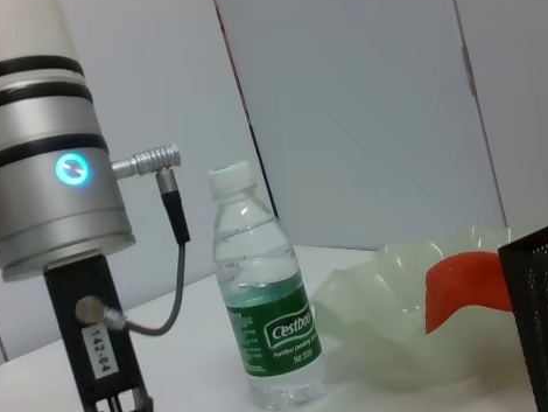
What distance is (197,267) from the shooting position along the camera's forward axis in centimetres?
97.5

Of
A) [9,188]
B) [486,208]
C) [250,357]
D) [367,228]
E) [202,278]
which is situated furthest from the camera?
[202,278]

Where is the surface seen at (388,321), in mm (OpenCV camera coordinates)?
(95, 95, 585)

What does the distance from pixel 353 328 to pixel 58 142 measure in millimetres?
234

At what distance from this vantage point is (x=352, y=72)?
2.609 ft

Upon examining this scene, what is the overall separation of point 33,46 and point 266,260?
0.216 metres

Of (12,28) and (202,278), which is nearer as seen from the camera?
(12,28)

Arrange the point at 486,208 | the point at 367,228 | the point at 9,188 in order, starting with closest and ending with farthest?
the point at 9,188 → the point at 486,208 → the point at 367,228

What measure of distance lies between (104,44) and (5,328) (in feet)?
1.236

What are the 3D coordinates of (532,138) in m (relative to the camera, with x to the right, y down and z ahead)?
(0.225, -0.059, 0.626)

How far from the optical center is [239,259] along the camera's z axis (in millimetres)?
492

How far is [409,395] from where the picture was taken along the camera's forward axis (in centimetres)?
48.0

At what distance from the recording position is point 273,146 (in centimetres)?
97.8

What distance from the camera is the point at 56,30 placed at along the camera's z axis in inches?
14.30

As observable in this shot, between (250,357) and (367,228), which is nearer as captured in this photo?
(250,357)

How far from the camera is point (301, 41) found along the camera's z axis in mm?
853

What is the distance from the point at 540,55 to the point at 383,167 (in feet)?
0.802

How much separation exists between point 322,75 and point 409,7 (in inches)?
6.56

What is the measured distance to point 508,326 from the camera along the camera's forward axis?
43.0 cm

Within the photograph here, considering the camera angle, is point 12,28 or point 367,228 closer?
point 12,28

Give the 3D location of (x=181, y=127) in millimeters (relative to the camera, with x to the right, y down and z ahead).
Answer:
(-126, -107, 961)

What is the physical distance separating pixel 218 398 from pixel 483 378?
206mm

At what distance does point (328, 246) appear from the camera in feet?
3.109
